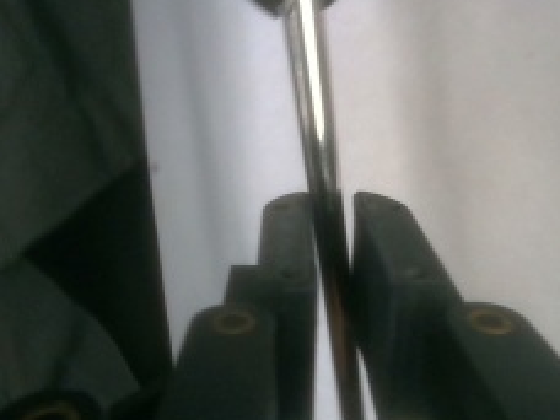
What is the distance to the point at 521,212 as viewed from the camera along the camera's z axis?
19.2 centimetres

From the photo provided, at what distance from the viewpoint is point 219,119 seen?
195mm

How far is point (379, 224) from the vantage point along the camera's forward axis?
0.082 metres

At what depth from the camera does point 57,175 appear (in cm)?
23.5

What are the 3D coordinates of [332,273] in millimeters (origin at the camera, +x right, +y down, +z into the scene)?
(9, 10, 88)

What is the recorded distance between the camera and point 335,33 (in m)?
0.194

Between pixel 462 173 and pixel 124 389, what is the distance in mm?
180

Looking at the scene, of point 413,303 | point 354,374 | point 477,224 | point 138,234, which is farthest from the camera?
point 138,234

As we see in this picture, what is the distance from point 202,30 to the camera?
196 mm

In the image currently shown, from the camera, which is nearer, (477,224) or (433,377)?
(433,377)

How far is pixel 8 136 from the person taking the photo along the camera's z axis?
23.6cm

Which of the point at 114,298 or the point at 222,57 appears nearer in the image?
the point at 222,57

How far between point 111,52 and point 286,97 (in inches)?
4.02

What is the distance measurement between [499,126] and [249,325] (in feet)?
0.528

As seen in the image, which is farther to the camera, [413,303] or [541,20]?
[541,20]

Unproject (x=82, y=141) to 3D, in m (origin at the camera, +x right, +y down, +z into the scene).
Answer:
(-0.088, -0.031, 0.239)

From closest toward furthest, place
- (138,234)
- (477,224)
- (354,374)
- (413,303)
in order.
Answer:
(413,303), (354,374), (477,224), (138,234)

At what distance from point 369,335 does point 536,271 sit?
13.9 cm

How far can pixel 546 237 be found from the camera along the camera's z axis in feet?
0.631

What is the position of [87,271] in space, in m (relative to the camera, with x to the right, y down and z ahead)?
(-0.088, 0.028, 0.245)

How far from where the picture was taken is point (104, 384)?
25.3 centimetres

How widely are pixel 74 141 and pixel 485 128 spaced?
0.565 ft

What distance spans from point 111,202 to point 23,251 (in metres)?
0.046
